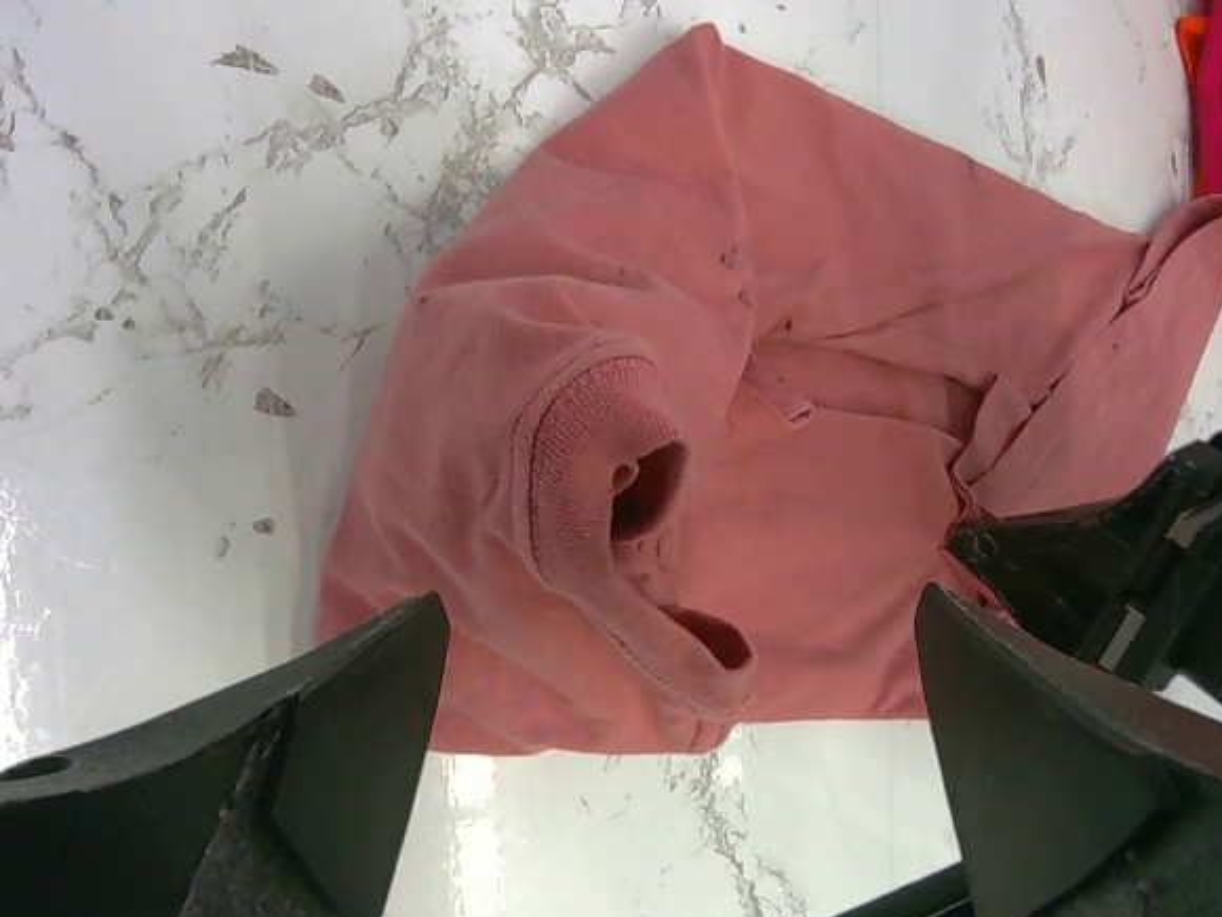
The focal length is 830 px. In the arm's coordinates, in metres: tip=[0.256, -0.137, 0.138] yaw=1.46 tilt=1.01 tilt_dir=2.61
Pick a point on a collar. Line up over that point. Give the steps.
Collar: at (631, 473)
Going straight down, the gripper lands at: (606, 600)
Offset right in the image ≈ 0.008 m
Offset up in the image ≈ 0.027 m
Image right, in the arm's axes = (cos(yaw), sin(yaw)) = (cos(1.46), sin(1.46)) = (0.111, 0.994)
Image up, in the arm's axes = (-sin(yaw), cos(yaw)) = (-0.994, 0.111)
Move = offset right × image right + offset up × image up = 0.008 × (0.111, 0.994) + 0.027 × (-0.994, 0.111) = (-0.026, 0.011) m
Target = tip + move = (0.256, -0.137) + (-0.026, 0.011) = (0.230, -0.126) m
Distance to move = √((-0.026)² + 0.011²) = 0.028 m
Already lined up (within 0.02 m)? 0.028 ≥ 0.02, so no
